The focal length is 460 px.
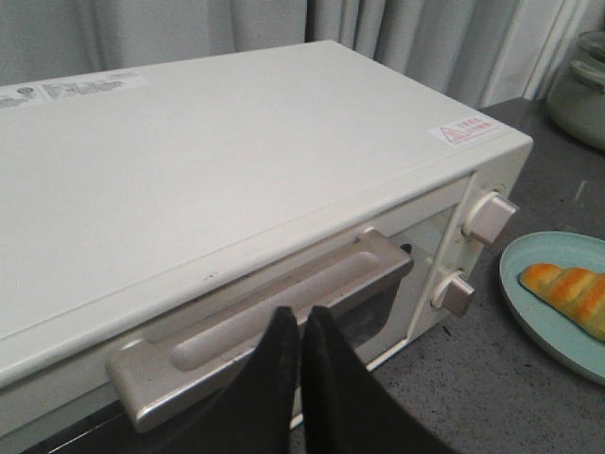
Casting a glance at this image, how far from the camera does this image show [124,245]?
0.179m

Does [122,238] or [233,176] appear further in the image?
[233,176]

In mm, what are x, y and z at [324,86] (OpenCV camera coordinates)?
(15, -85, 327)

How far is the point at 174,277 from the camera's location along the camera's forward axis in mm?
169

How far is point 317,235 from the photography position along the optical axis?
0.200 metres

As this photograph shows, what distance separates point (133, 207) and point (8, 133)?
0.089 metres

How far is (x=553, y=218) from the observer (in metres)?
0.588

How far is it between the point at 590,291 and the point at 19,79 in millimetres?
534

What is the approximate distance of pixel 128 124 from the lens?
25.3cm

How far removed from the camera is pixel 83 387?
160 mm

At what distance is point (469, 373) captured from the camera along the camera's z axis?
1.286ft

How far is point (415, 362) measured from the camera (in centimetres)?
39.3

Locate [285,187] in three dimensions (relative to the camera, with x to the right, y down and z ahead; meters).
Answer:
(-0.009, -0.010, 0.222)

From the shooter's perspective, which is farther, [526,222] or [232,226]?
[526,222]

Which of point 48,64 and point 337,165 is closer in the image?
point 337,165

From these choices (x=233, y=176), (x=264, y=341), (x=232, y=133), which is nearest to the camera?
(x=264, y=341)

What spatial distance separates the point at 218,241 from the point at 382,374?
0.249 meters

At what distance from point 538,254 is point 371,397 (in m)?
0.502

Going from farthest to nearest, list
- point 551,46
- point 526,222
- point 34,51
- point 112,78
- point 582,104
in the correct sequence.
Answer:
point 551,46 → point 582,104 → point 526,222 → point 34,51 → point 112,78

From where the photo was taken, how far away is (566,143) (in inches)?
29.85

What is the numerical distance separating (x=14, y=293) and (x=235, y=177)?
0.337 feet

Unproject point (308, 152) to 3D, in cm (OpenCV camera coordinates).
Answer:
(0.3, -3.0, 25.1)

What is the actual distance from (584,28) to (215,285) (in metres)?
0.958
